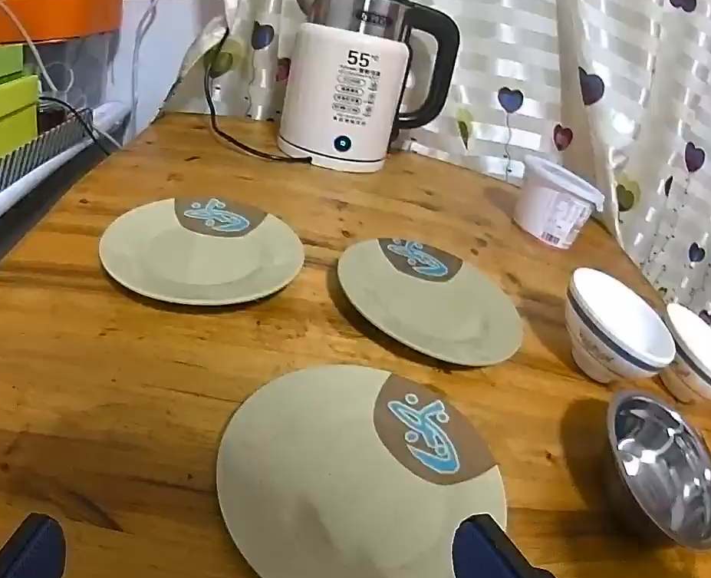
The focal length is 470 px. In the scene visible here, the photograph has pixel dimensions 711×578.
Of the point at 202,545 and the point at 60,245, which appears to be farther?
the point at 60,245

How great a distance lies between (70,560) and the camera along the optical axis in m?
0.15

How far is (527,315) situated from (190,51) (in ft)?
1.84

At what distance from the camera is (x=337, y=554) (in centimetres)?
18.2

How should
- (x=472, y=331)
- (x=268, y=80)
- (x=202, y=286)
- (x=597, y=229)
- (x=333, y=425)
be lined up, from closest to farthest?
(x=333, y=425) < (x=202, y=286) < (x=472, y=331) < (x=268, y=80) < (x=597, y=229)

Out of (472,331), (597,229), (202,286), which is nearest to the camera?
(202,286)

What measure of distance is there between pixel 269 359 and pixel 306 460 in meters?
0.08

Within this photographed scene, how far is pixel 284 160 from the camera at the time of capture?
55.7cm

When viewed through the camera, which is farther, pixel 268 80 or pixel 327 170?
pixel 268 80

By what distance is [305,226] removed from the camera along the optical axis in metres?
0.43

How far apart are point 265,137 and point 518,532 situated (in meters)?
0.57

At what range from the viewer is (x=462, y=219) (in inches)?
21.83

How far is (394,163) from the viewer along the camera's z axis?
2.187 ft

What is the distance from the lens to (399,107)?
60.1 centimetres

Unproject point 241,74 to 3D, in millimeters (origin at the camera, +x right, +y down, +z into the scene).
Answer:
(-163, -355, 696)

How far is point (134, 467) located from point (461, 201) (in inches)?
20.52

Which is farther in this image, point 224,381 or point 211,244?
point 211,244

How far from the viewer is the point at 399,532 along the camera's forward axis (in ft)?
0.66

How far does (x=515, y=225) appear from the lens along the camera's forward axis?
0.60 metres

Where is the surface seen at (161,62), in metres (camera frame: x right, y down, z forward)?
(-0.298, -0.400, 0.688)

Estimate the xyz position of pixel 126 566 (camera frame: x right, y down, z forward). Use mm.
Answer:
(-93, 114, 154)

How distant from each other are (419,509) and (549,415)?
5.73 inches

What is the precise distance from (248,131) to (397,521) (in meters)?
0.58
